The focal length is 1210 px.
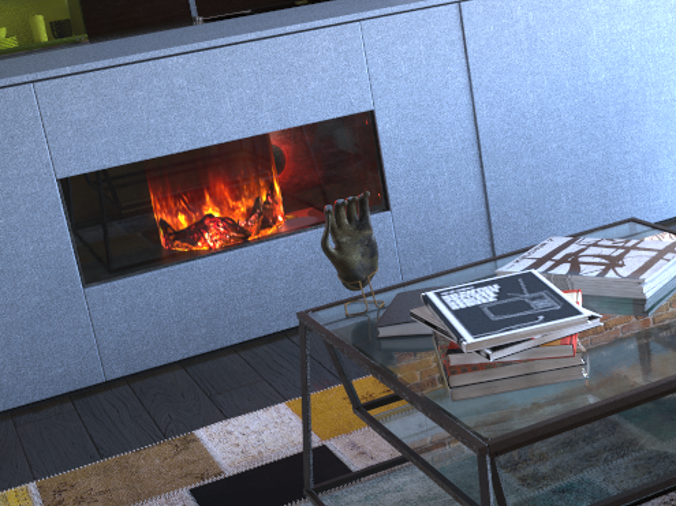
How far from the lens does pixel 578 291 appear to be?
1.95m

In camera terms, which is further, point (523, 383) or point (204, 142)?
point (204, 142)

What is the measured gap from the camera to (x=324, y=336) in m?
2.16

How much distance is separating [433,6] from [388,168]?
0.48m

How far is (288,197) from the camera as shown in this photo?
3.40 meters

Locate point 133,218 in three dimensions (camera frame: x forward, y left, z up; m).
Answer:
(3.26, 0.53, 0.09)

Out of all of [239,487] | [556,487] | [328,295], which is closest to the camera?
[556,487]

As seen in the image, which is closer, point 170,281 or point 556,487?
point 556,487

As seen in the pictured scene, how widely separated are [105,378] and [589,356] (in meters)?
1.77

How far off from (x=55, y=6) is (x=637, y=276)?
414 cm

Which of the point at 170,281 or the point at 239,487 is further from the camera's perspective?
the point at 170,281

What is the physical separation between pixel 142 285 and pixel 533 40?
1331 millimetres

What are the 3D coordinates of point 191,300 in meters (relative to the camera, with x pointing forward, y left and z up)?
(3.34, 0.39, -0.13)

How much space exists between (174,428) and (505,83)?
1409 millimetres

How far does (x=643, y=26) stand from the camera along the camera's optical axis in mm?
3671

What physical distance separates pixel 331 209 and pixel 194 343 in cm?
130

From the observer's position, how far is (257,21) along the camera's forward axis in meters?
3.60

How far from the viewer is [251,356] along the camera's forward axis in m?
3.33

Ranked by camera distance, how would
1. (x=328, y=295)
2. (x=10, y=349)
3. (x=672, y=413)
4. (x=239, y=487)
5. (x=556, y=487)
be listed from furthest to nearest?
(x=328, y=295), (x=10, y=349), (x=239, y=487), (x=672, y=413), (x=556, y=487)

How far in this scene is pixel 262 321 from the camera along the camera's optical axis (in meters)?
3.42

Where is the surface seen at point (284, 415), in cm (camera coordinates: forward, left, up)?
(287, 12, -38)

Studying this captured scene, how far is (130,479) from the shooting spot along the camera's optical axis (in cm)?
268

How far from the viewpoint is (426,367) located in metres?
1.92
